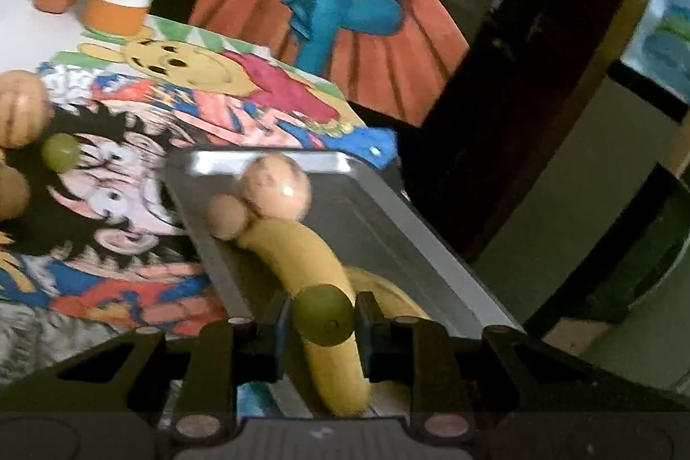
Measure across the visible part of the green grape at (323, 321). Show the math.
True span: about 2.2 cm
Edge pixels: (323, 283), (323, 346)
Apparent span = 346 - 283 = 63 px
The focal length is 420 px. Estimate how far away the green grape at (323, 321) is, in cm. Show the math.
Distance from the camera = focal length * true span / apparent span = 420 * 2.2 / 63 = 14.7 cm
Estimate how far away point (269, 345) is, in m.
0.102
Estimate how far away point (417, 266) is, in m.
0.328
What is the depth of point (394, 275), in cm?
30.8
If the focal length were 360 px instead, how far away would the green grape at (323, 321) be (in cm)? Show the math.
Distance from the camera = focal length * true span / apparent span = 360 * 2.2 / 63 = 12.6 cm
